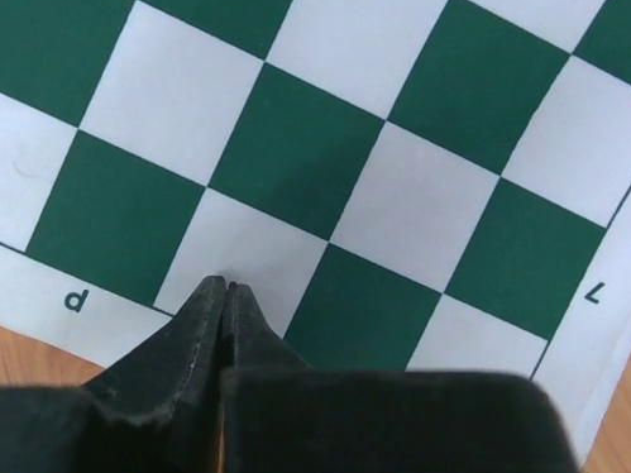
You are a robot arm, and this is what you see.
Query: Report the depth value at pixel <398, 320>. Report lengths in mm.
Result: I'd say 160 millimetres.
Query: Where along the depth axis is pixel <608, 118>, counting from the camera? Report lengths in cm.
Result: Its depth is about 16.3 centimetres.
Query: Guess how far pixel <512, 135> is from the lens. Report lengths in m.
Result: Roughly 0.159 metres.
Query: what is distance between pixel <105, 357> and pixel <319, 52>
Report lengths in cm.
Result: Straight line: 10.2 centimetres.
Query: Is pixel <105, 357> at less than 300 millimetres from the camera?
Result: Yes.
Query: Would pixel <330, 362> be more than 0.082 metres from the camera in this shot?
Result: Yes.
